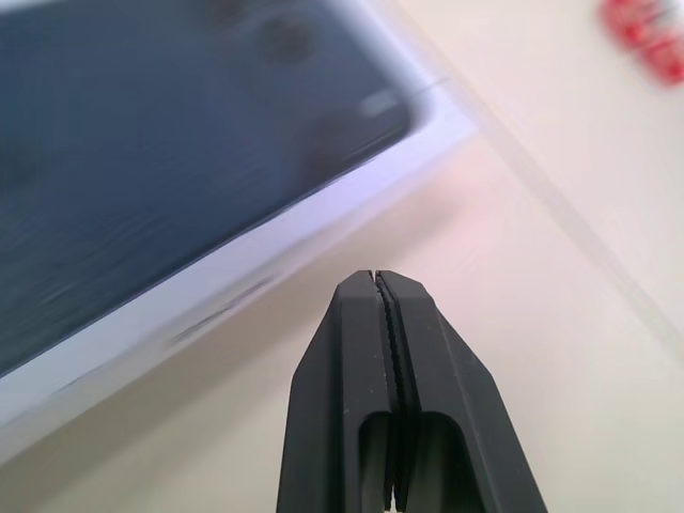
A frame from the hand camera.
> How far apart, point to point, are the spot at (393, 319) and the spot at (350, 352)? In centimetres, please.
1.2 cm
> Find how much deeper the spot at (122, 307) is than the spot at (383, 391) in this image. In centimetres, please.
2.5 cm
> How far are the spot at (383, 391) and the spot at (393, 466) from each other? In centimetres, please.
1.3 cm
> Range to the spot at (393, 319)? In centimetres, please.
7.6 cm
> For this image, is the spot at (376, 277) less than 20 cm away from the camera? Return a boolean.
true
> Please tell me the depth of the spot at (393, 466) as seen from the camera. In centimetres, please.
6.5 cm
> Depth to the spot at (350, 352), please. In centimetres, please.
6.7 cm
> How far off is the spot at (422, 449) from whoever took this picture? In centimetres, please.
6.1 cm
